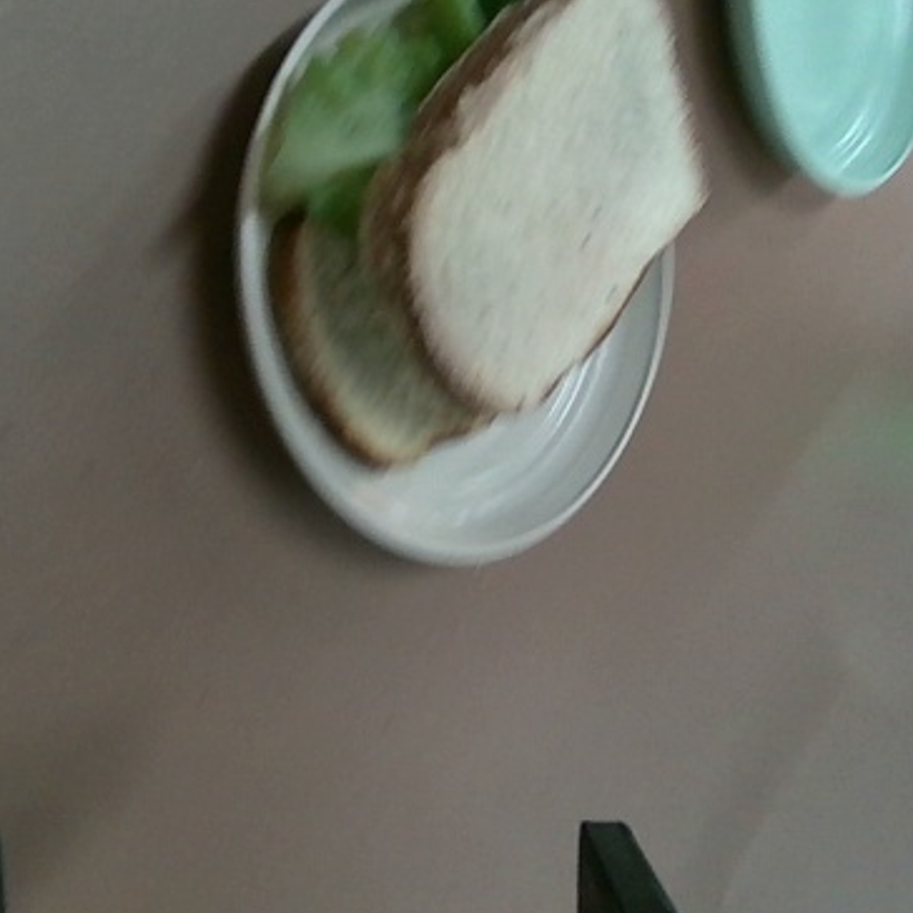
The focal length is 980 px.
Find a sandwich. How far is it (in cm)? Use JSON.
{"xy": [482, 174], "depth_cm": 26.7}
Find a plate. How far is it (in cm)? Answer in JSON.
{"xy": [492, 492], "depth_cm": 36.7}
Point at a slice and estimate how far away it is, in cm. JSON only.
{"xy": [359, 369], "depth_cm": 30.8}
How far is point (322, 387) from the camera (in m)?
0.300
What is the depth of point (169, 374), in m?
0.288
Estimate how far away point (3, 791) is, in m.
0.269
